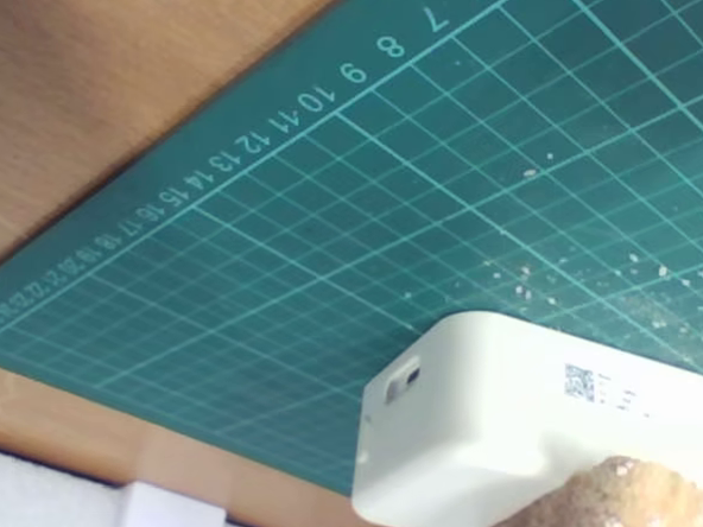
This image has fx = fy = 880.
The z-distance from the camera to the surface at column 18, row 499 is 554 millimeters.
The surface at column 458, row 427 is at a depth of 321 millimeters.
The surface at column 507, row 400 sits 326 millimeters from the camera.
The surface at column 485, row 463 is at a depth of 320 millimeters.
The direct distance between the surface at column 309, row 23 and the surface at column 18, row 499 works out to 431 millimeters.
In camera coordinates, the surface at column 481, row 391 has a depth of 326 millimeters.
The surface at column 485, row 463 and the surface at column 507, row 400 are 25 millimeters apart.
